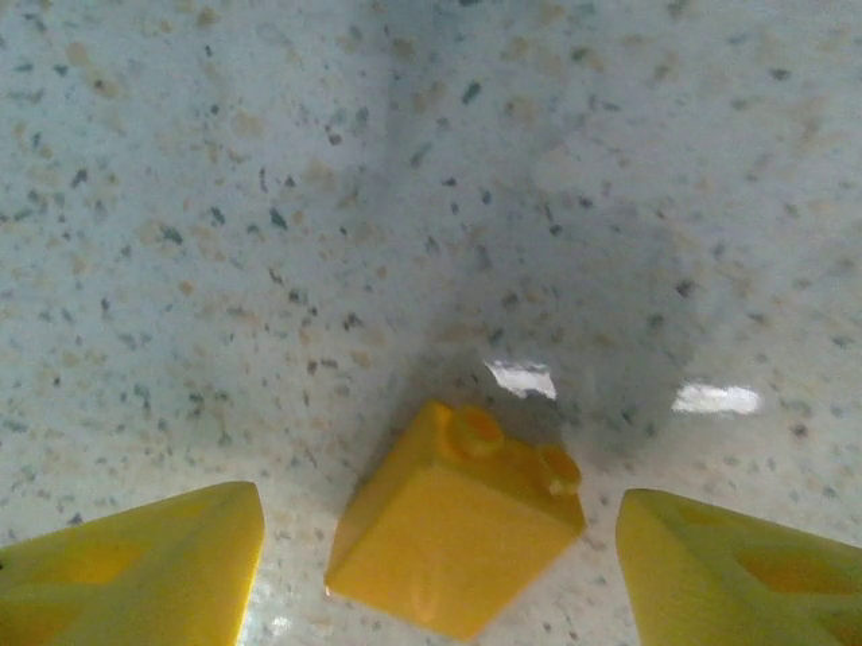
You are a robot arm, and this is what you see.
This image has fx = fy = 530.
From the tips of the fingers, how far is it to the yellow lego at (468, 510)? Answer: About 1.1 cm.
